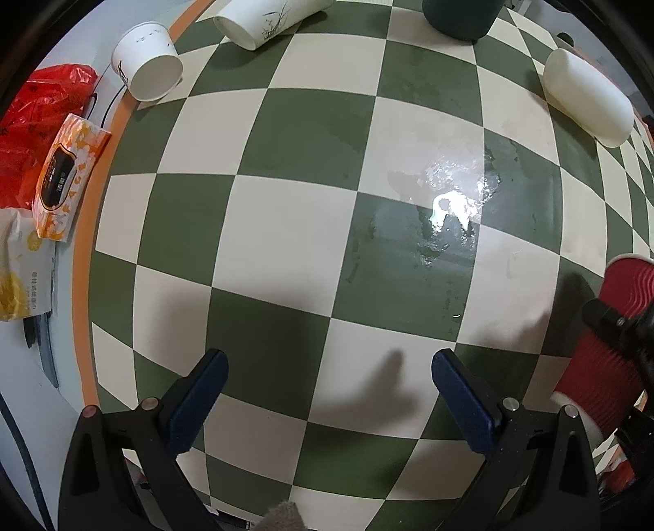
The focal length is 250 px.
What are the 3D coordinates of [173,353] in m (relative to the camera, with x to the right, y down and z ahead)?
(-0.119, 0.059, 0.160)

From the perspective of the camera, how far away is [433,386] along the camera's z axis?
142 mm

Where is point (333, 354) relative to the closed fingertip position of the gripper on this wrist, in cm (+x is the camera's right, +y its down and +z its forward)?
(0.3, 1.2, 1.7)

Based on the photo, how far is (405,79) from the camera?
0.445ft

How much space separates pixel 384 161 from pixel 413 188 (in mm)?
25

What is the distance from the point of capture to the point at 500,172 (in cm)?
13.2

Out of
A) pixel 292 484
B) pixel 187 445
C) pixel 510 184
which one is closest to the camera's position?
pixel 187 445

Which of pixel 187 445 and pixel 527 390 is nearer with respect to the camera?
pixel 187 445

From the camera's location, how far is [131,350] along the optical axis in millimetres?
165

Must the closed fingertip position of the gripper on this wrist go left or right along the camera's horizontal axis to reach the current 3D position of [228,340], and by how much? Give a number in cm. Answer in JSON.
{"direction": "left", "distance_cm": 6.6}

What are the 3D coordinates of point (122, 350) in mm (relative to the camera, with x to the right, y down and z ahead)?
(-192, 68, 167)

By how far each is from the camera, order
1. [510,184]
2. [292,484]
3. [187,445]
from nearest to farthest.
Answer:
[187,445], [510,184], [292,484]

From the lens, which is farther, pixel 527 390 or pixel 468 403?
pixel 527 390

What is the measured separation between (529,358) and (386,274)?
0.131m

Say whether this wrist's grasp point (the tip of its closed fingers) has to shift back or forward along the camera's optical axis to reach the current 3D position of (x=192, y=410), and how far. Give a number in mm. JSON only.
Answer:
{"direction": "back", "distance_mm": 60}

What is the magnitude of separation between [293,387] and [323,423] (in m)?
0.034

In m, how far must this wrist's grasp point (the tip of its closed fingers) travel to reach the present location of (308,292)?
0.033

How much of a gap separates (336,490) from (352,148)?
257mm

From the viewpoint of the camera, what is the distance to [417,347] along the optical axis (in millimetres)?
142

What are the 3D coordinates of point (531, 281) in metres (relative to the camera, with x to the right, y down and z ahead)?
(0.141, 0.003, 0.132)

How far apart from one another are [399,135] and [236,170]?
0.362ft

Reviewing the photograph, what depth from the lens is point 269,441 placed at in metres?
0.154

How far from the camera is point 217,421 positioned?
0.158 meters

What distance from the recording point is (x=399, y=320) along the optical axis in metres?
0.143

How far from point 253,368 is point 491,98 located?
0.273 m

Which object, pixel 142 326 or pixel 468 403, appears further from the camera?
pixel 142 326

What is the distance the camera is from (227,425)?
15.8cm
